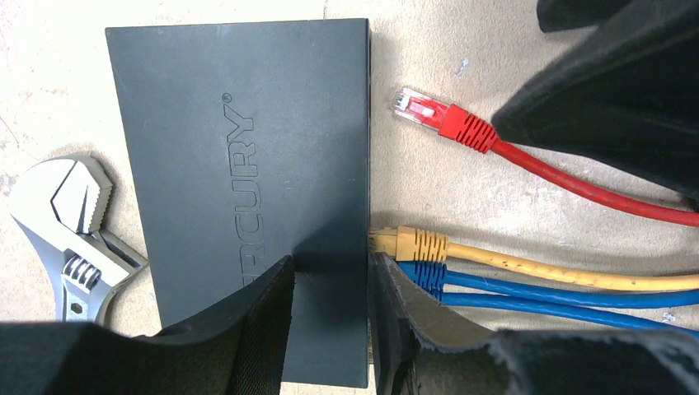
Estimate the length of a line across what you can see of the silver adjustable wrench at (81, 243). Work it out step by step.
Actual size: about 7.7 cm
Edge pixels: (45, 161), (108, 304)
Size in pixels = sqrt((108 - 45)^2 + (304 - 161)^2) = 156 px
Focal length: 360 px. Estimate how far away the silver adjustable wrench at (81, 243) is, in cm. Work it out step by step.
Distance from the camera = focal length * actual size / size in pixels = 360 * 7.7 / 156 = 17.8 cm
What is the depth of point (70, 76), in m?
0.163
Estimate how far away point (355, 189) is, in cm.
13.7
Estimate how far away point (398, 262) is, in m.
0.155
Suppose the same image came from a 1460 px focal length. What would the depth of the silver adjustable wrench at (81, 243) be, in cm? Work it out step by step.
Distance from the camera = focal length * actual size / size in pixels = 1460 * 7.7 / 156 = 72.1 cm
